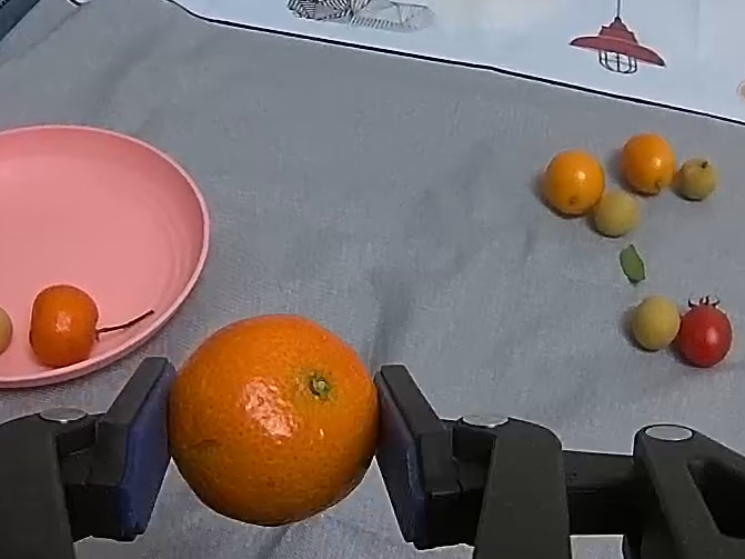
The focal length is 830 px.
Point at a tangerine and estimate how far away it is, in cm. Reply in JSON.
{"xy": [272, 418], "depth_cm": 11.9}
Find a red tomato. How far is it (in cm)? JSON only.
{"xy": [705, 331], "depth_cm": 38.9}
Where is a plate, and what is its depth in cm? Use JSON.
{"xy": [19, 208], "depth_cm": 47.7}
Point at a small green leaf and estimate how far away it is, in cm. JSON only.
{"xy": [630, 265], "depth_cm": 45.4}
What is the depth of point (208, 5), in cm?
67.8
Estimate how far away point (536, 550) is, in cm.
6.8
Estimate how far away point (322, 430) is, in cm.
12.0
